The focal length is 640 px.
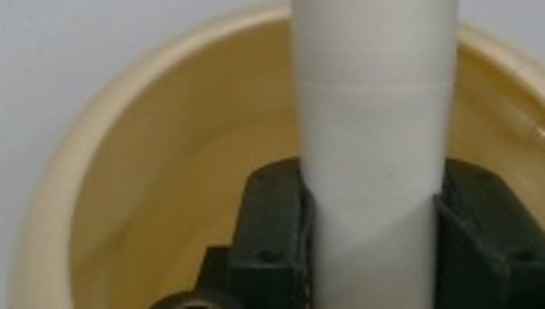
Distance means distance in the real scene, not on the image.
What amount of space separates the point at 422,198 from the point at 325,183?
1.4 cm

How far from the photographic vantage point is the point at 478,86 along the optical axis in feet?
0.379

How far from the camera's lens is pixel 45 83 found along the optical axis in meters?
0.232

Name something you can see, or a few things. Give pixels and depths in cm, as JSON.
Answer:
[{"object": "cream round cup", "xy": [122, 178], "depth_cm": 11.1}, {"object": "white pen", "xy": [378, 189], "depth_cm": 8.5}]

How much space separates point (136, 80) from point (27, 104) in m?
0.136

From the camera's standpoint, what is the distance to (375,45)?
8.0 centimetres

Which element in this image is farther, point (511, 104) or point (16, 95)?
point (16, 95)

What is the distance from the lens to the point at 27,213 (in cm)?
9.8

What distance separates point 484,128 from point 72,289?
80mm

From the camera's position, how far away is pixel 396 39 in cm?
8.0

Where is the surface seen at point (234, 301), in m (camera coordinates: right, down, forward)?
(-0.004, 0.017, 0.072)

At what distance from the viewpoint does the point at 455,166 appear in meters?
0.105

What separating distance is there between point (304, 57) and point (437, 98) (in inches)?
0.73

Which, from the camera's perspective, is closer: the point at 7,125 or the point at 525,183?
the point at 525,183

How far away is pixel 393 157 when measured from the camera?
0.276ft

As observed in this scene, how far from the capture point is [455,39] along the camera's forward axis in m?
0.086

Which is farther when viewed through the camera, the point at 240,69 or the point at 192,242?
the point at 192,242

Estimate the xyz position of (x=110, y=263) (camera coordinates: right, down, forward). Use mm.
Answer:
(-29, 19, 114)
